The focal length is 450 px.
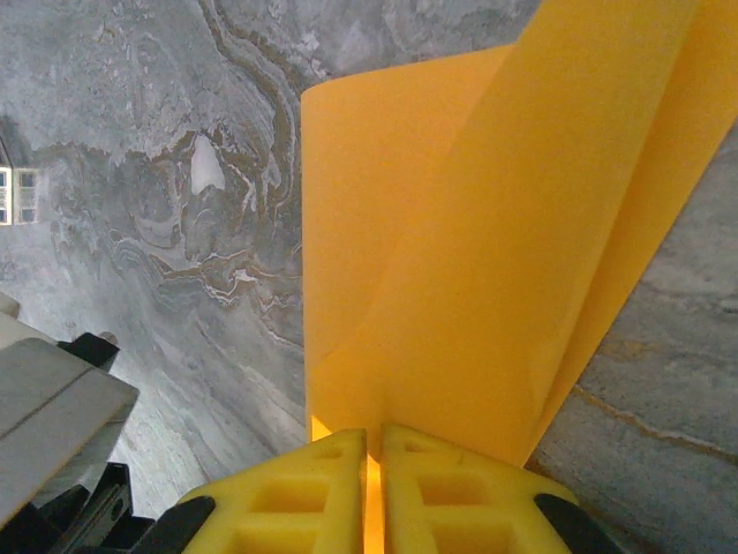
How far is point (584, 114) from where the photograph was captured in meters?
0.059

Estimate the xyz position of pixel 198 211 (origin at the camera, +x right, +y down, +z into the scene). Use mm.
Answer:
(-55, -21, 144)

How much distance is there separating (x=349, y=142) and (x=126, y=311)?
0.168 metres

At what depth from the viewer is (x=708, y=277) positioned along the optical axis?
0.054m

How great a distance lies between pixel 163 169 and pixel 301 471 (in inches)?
5.08

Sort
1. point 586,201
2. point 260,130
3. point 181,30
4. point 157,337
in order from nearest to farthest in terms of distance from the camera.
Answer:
point 586,201, point 260,130, point 181,30, point 157,337

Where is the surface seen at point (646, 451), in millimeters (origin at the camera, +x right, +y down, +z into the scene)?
(38, 24, 61)

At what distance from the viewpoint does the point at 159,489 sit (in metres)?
0.208

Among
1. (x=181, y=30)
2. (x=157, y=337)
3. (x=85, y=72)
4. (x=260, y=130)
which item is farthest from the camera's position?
(x=85, y=72)

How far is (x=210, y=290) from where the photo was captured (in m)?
0.146

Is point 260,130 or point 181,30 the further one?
point 181,30

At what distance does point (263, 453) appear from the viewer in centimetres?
13.5

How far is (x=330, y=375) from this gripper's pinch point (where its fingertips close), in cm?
2.0

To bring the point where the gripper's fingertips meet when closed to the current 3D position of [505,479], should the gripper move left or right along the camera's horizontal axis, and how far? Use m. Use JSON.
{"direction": "right", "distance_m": 0.019}

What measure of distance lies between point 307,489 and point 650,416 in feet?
0.169

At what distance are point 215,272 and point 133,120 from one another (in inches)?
3.16

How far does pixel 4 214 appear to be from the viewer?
0.381 metres

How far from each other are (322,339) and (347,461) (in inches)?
1.39

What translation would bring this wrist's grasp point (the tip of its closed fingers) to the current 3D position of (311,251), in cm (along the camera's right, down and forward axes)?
(-1.5, -4.2, 1.1)

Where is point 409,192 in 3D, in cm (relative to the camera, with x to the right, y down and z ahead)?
(0.7, -1.5, 8.0)

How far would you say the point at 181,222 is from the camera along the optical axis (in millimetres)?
154

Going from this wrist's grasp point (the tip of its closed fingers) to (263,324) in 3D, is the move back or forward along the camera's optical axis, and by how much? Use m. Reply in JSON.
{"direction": "forward", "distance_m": 0.033}

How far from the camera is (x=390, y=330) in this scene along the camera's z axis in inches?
3.45

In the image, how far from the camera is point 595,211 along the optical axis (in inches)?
2.38

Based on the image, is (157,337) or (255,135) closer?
(255,135)

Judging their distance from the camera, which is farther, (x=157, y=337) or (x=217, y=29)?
(x=157, y=337)
